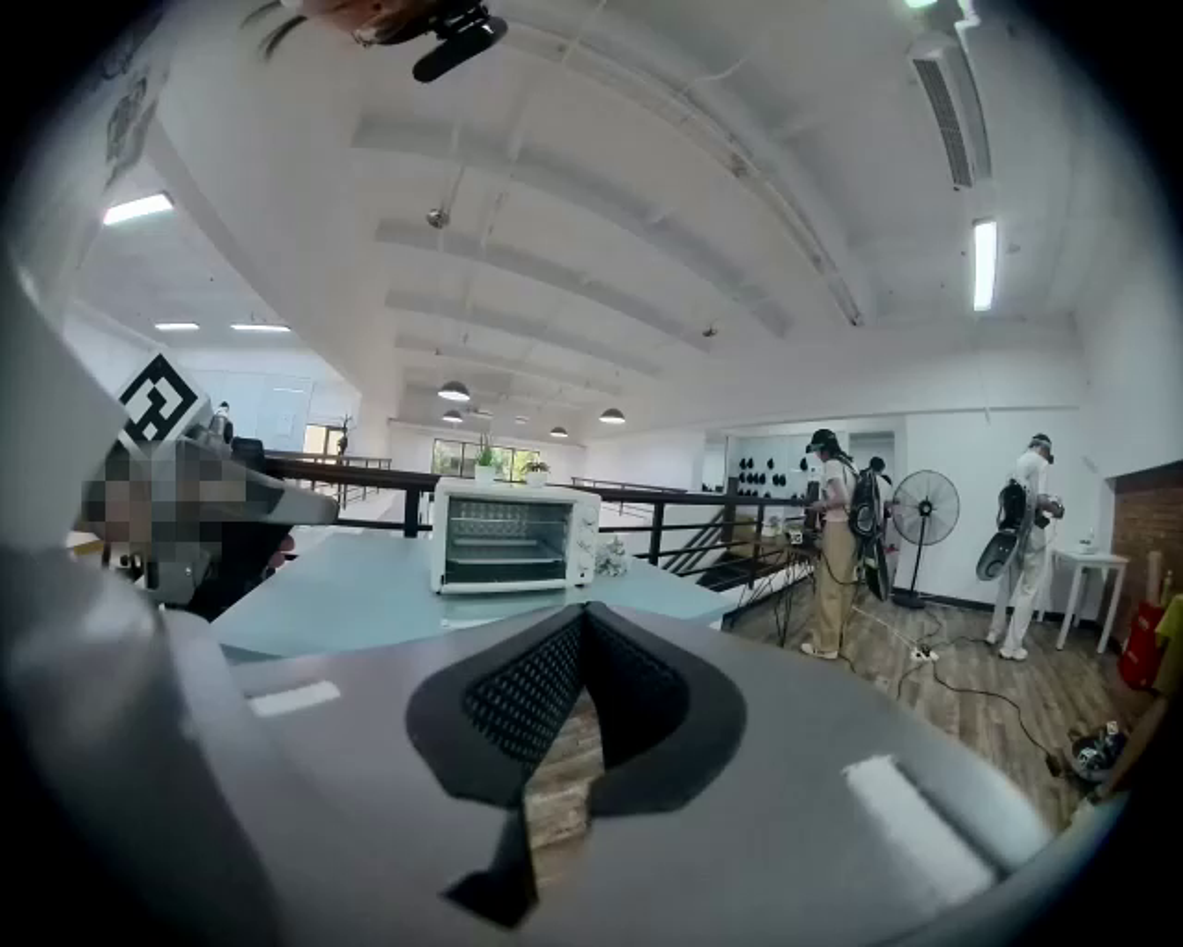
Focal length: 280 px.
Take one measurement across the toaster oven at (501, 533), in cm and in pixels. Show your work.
Real size ~ 40.5 cm
Edge pixels: (433, 529), (596, 540)
Size in pixels = sqrt((596 - 433)**2 + (540 - 529)**2) = 163 px
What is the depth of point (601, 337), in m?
4.592
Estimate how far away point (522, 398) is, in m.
5.934
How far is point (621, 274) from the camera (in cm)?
312.0
